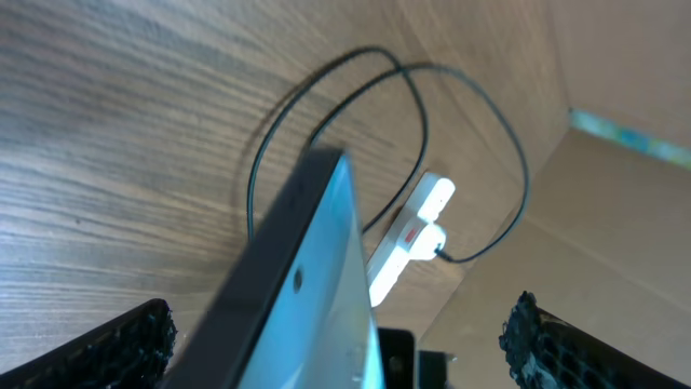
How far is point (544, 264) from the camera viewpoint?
0.703 metres

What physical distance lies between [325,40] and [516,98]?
1.203 ft

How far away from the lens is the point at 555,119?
66.0cm

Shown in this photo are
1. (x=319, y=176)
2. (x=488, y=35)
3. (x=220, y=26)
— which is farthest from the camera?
(x=488, y=35)

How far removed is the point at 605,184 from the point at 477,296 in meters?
0.337

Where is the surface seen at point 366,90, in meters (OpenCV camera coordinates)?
(0.018, -0.096, 0.321)

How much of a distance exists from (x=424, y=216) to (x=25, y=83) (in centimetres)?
39.7

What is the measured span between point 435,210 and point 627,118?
41.4 centimetres

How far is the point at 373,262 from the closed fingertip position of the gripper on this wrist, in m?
0.389

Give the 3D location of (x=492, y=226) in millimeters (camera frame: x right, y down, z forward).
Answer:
(309, 66, 739)

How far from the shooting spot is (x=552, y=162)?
740mm

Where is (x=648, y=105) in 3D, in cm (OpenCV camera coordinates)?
(46.3, -13.8, 53.2)

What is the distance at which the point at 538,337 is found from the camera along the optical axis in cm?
8.3

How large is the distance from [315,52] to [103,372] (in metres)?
0.249

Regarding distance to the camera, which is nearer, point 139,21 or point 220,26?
point 139,21

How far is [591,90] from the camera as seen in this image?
582mm

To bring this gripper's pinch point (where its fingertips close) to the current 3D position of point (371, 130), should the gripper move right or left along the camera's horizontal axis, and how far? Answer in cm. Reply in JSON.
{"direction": "right", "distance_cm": 2.6}

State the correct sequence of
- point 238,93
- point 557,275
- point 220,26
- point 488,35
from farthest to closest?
1. point 557,275
2. point 488,35
3. point 238,93
4. point 220,26

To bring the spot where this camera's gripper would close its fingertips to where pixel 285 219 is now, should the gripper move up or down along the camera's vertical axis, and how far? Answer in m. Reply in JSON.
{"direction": "up", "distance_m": 0.030}

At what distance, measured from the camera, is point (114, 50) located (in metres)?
0.191

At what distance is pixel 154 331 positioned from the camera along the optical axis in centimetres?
8.6

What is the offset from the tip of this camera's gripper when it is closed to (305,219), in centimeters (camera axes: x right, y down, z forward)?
(-0.6, -3.0, -3.7)

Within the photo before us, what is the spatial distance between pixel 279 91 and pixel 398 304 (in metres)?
0.475

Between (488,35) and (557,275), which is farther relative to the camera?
(557,275)

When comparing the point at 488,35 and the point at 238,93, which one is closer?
the point at 238,93

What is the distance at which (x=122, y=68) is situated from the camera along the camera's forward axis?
7.77 inches

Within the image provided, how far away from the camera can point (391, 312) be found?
624 millimetres
